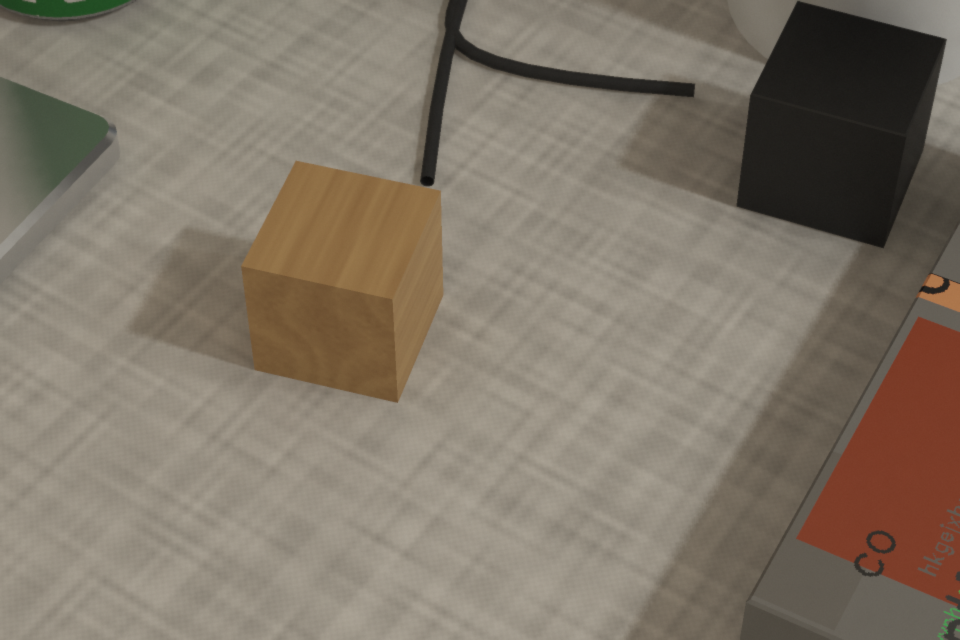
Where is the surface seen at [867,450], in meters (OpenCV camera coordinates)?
(0.092, 0.031, 0.491)

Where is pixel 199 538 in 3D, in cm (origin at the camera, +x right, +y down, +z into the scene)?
(-7.0, 5.5, 51.8)

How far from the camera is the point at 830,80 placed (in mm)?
567

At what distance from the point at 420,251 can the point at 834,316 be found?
119 mm

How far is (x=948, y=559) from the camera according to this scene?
47.0 centimetres

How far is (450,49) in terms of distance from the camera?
2.090 feet

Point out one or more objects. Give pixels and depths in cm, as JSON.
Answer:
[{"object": "block", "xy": [839, 122], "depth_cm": 55.8}]

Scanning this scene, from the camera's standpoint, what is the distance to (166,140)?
2.020ft

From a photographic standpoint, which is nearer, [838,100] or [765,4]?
[838,100]

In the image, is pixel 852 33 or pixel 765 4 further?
pixel 765 4

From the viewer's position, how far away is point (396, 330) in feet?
1.73

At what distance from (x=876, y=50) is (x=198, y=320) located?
0.20 meters

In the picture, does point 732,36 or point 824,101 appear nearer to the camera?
point 824,101

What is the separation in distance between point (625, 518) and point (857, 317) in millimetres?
96

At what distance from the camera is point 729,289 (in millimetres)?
574

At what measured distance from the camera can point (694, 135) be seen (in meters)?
0.62

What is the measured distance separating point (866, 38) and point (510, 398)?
14.5 cm

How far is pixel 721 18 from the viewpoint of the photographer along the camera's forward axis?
65.3cm
